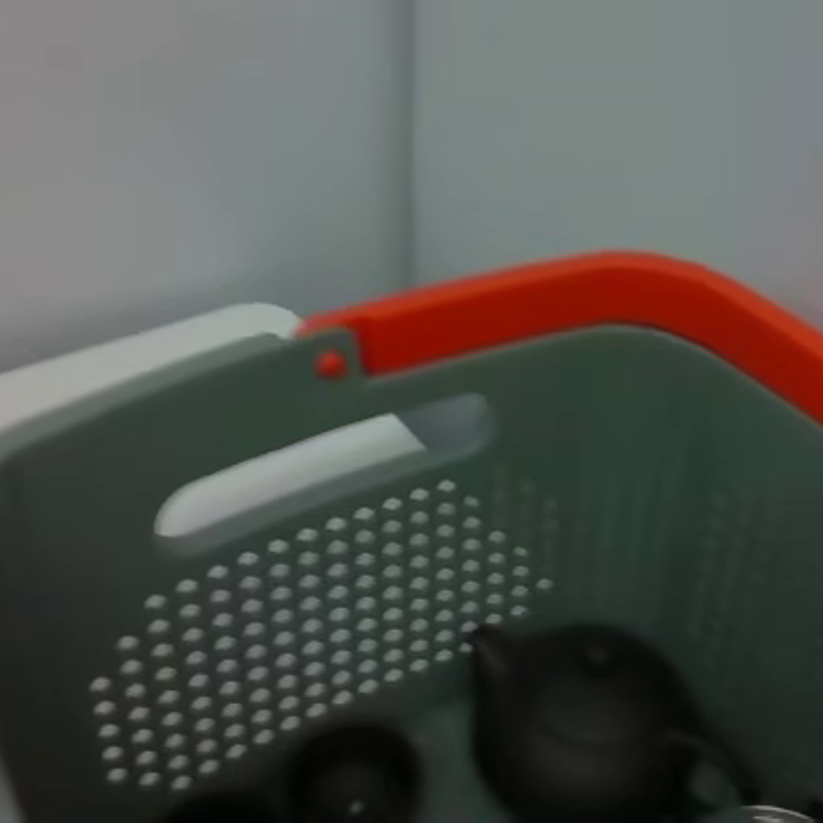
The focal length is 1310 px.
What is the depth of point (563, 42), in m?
0.569
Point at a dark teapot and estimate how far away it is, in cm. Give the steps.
Pixel: (587, 724)
Endpoints: (474, 724), (702, 724)
Size in pixels = 702 - 474 = 228 px
Physical size ≈ 8.1 cm
Depth = focal length · physical size / size in pixels = 1310 · 8.1 / 228 = 46.5 cm
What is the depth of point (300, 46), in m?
0.648
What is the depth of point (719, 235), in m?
0.509
